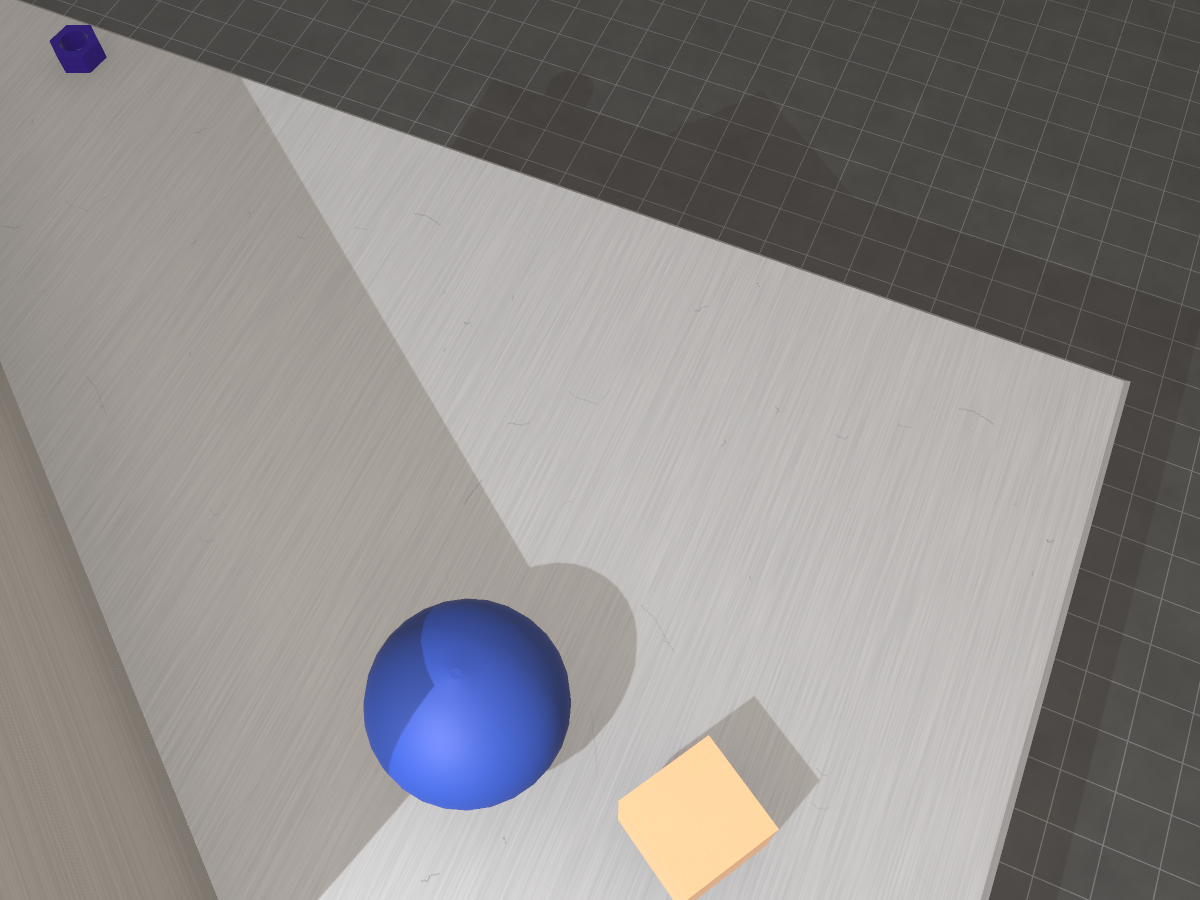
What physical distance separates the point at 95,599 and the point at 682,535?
0.459 feet

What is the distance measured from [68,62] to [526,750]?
0.26m

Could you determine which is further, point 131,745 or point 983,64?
point 983,64

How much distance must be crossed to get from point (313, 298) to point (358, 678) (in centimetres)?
10.7

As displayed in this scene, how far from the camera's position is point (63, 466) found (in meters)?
0.29

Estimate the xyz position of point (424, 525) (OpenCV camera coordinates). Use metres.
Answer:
(-0.043, 0.018, 0.285)

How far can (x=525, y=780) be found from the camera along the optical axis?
0.763ft

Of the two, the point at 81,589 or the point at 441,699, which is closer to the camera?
the point at 441,699

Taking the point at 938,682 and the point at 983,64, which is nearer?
the point at 938,682

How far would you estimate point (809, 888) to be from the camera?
0.810 ft

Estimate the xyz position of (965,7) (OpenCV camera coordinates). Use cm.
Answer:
(50.9, -61.6, 163.1)

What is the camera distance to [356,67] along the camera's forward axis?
1593 millimetres

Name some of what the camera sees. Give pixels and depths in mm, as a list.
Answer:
- block (695,821): 231 mm

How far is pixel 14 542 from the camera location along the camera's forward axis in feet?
0.77

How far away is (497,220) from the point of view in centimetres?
32.6

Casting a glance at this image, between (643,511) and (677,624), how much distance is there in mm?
30

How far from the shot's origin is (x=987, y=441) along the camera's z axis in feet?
0.96

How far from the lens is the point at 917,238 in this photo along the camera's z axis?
145.5cm
